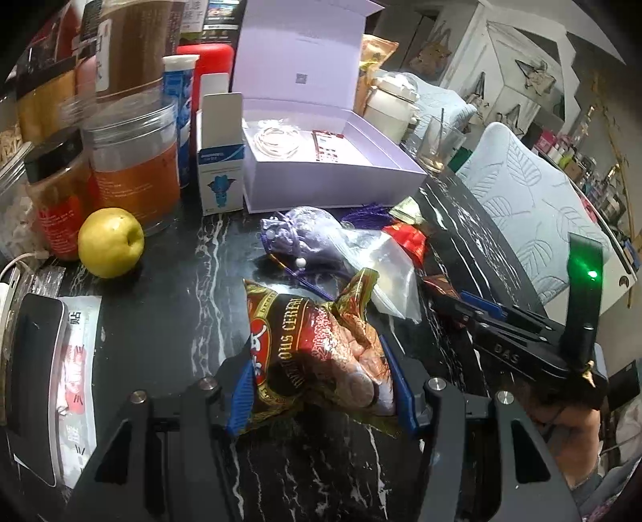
lens-to-crinkled cereal bag at x=317, y=353 distance	9 cm
lens-to-yellow apple at x=110, y=243 distance	12 cm
lens-to-pixel x=128, y=252 distance	14 cm
lens-to-pixel x=322, y=234 distance	19 cm
lens-to-pixel x=283, y=182 distance	22 cm
lens-to-pixel x=405, y=313 distance	19 cm
foreground pick, pixel x=299, y=418 vs pixel x=161, y=296	pixel x=299, y=418
